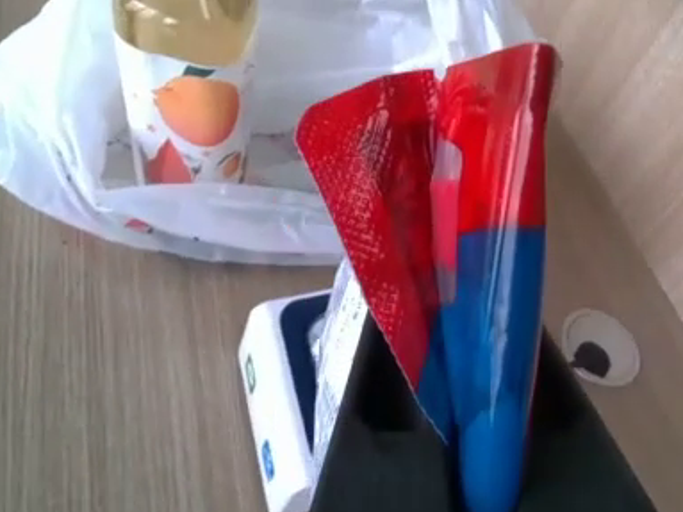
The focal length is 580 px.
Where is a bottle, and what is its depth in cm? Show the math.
Pixel: (186, 13)
Endpoints: (122, 75), (248, 75)
Span in pixels = 248 - 122 = 126 px
True span ~ 6.0 cm
Depth = focal length * true span / span in pixels = 580 * 6.0 / 126 = 27.6 cm
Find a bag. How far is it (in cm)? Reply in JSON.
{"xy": [361, 27], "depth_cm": 44.3}
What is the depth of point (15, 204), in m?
0.333
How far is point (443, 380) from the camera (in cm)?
7.5
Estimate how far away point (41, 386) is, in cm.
28.3
